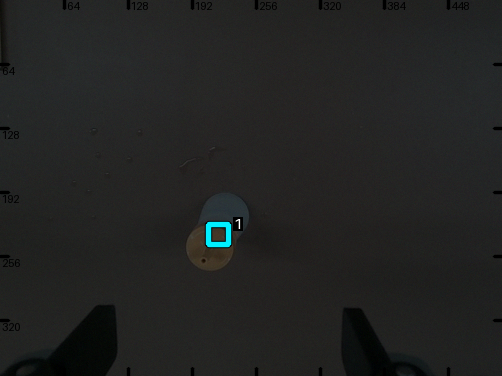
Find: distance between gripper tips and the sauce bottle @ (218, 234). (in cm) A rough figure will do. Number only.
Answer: 26
